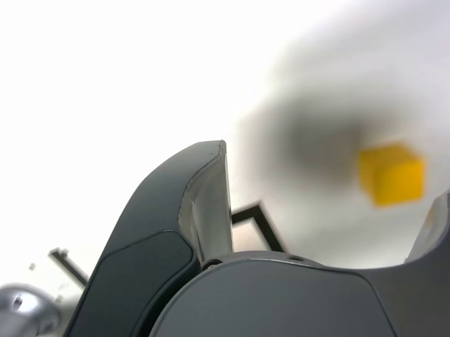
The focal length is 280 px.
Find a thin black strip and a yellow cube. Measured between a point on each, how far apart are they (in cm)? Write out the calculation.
Thin black strip: at (254, 212), depth ≈ 30.4 cm
Yellow cube: at (391, 170), depth ≈ 23.0 cm
Gap across the image ≈ 11.7 cm
Depth gap = 30.4 − 23.0 = 7.4 cm
Total distance = √(gap across the image² + depth gap²) = √(11.7² + 7.4²) = 13.8 cm
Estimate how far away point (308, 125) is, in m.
0.256
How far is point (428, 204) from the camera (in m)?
0.282
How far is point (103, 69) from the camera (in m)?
0.250
